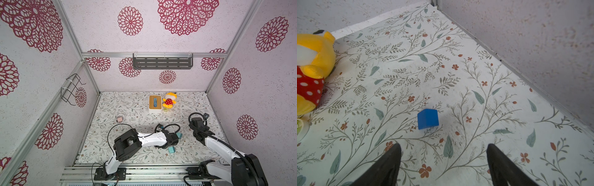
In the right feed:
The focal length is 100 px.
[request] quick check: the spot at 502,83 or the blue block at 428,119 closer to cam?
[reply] The blue block at 428,119 is nearer the lens.
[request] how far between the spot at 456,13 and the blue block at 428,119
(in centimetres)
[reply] Looks like 39.4 centimetres.
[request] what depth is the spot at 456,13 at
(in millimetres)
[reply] That's 399 millimetres.
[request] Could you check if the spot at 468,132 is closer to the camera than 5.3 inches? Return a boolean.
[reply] False
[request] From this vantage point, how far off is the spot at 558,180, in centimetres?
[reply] 15.5 centimetres, roughly.
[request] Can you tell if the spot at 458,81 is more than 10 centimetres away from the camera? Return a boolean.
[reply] True
